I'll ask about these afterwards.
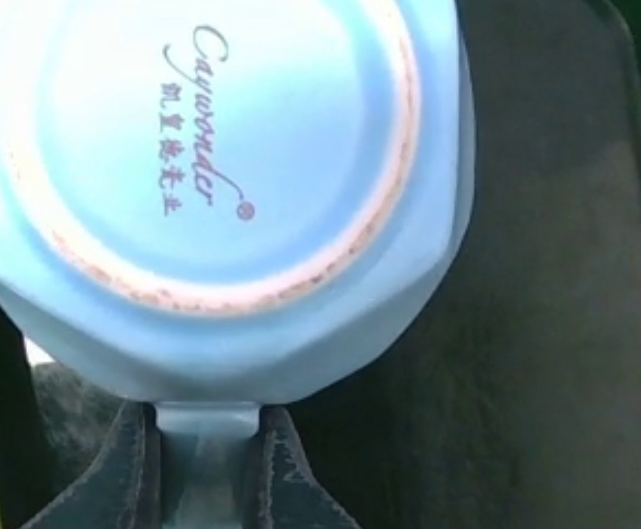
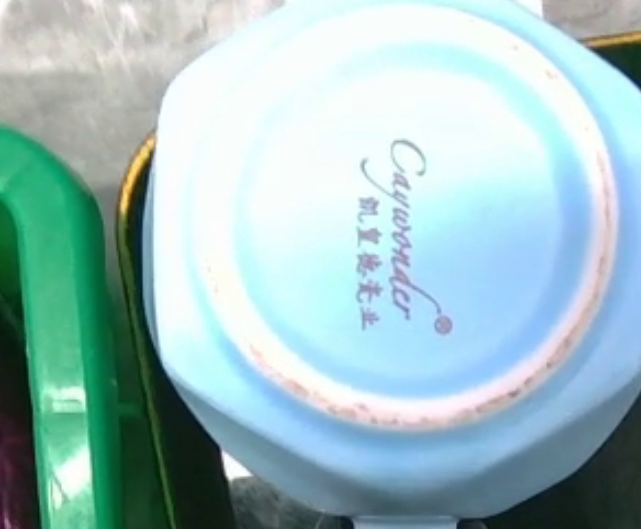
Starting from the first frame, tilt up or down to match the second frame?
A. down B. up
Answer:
B.
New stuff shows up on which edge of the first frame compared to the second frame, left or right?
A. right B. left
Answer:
A.
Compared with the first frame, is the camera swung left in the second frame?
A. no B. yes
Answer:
B.
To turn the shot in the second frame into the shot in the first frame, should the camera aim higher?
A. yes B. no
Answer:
B.
